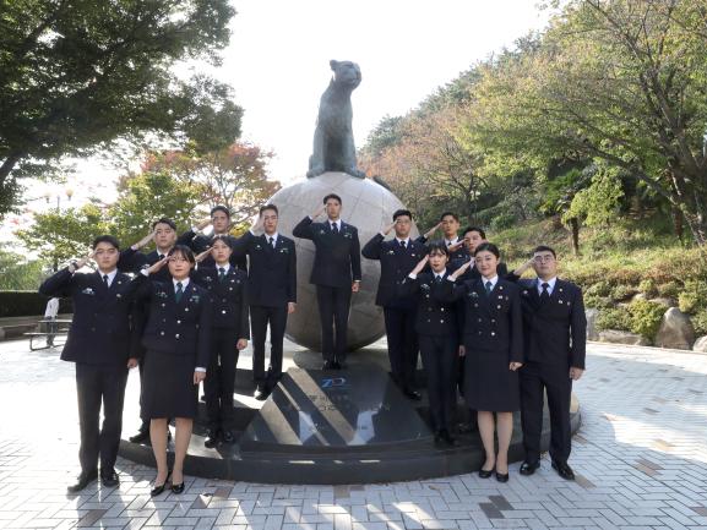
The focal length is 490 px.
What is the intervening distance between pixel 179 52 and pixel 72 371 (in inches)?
307

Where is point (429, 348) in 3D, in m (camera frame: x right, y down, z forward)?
(0.69, 0.76, 4.54)

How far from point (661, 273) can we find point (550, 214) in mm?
13690

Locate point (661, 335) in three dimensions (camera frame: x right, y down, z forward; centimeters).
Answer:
(788, 182, 1286)

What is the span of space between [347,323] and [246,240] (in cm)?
155

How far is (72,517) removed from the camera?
3416 mm

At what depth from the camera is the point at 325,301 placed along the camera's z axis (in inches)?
213

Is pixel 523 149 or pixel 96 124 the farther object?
pixel 523 149

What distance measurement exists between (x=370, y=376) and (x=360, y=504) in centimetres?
178

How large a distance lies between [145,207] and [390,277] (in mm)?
17226

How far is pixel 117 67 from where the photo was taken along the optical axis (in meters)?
11.3

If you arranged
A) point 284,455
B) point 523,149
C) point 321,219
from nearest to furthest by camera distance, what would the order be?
point 284,455 < point 321,219 < point 523,149

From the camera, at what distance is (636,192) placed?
72.3ft

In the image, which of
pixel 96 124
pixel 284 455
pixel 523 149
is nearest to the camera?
pixel 284 455

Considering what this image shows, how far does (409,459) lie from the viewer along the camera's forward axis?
13.6ft

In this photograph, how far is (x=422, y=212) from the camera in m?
32.6

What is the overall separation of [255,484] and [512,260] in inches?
883

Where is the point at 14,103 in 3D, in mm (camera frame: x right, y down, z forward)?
(-7414, -3534, 10505)

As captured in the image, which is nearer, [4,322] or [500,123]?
[500,123]

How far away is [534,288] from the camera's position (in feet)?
14.3

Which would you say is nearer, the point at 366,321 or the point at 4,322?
the point at 366,321

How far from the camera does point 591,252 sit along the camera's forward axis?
20.8 m

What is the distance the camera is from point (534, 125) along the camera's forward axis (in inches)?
598
